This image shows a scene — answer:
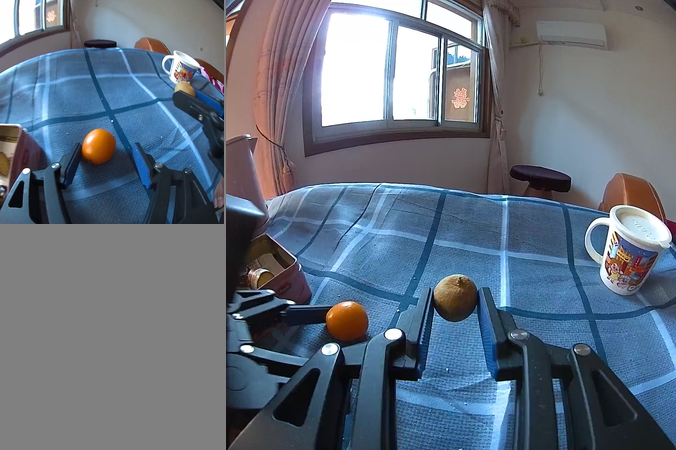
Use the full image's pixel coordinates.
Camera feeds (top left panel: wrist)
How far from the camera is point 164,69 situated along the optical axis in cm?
29.4

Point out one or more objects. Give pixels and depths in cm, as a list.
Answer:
- checked cloth (78, 96): 18.5 cm
- red tin (22, 151): 7.1 cm

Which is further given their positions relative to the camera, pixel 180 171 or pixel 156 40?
pixel 156 40

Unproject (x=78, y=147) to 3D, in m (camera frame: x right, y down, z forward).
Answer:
(-0.035, 0.037, 0.102)

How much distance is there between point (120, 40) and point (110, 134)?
234.3cm

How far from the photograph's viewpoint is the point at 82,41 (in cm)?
192.0

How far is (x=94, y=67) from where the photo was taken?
0.238 m

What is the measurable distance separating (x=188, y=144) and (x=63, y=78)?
0.272 metres

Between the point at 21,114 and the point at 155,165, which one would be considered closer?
the point at 155,165

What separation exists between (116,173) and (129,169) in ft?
0.056

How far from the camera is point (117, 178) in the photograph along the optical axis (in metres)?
0.100

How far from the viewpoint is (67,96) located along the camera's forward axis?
17.9cm

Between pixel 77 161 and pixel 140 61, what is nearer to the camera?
pixel 77 161

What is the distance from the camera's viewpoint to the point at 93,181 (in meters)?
0.095

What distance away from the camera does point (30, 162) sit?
3.15 inches

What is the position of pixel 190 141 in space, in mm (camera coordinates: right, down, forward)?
(134, 46, 135)

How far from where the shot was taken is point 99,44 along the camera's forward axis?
1.534m

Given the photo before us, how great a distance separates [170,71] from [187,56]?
0.307 feet
